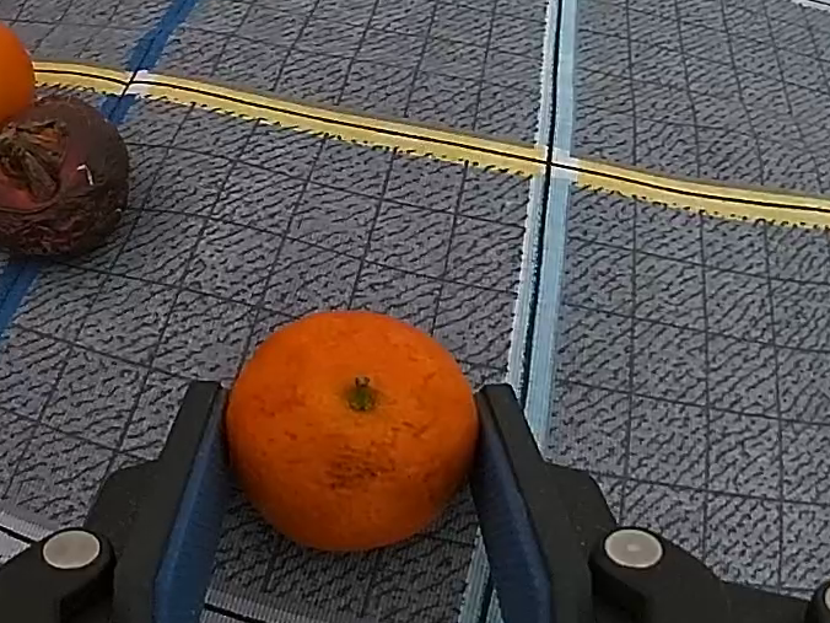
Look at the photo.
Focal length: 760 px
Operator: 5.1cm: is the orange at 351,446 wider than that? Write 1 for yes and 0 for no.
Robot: 0
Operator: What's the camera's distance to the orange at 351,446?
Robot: 98mm
